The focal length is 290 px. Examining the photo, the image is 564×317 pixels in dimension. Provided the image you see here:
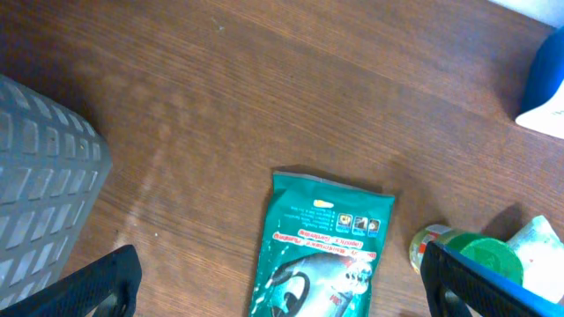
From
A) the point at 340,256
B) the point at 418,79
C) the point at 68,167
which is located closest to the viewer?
the point at 68,167

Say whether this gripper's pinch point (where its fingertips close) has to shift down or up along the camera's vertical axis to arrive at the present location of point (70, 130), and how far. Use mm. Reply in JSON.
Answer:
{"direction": "up", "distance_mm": 57}

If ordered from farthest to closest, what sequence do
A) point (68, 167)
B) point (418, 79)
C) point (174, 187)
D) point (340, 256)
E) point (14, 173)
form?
point (418, 79), point (174, 187), point (340, 256), point (68, 167), point (14, 173)

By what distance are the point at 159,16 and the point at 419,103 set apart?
339 millimetres

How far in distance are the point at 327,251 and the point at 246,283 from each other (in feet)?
0.330

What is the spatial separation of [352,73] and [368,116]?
5.7 cm

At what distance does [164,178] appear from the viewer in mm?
331

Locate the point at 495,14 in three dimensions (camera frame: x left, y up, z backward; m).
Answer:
(-0.278, 0.189, -0.370)

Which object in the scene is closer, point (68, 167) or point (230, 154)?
point (68, 167)

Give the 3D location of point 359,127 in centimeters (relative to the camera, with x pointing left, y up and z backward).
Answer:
(-9.4, 3.9, -34.8)

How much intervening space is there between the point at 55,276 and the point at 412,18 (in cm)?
50.8

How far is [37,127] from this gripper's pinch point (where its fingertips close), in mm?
199

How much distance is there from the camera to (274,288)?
313 millimetres

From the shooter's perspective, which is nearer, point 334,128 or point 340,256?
point 340,256

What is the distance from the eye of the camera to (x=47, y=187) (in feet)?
0.702

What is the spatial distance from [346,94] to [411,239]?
191 millimetres

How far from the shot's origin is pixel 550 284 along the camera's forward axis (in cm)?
31.0

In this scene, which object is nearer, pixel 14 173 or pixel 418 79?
pixel 14 173

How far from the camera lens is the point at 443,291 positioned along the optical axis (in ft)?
0.273

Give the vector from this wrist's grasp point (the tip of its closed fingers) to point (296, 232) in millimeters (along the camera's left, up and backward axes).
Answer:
(-16, -47, -220)

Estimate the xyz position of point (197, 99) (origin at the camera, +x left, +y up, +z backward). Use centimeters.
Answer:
(10.2, 7.2, -34.2)

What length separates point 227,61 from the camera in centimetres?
34.7

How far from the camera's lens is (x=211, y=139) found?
0.338 metres

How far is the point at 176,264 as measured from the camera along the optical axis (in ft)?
1.061

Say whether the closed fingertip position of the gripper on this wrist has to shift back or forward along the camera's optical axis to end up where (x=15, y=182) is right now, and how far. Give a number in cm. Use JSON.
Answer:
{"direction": "forward", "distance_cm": 8.6}

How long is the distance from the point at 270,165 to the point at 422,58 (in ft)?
0.772

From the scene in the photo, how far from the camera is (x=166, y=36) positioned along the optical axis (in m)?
0.346
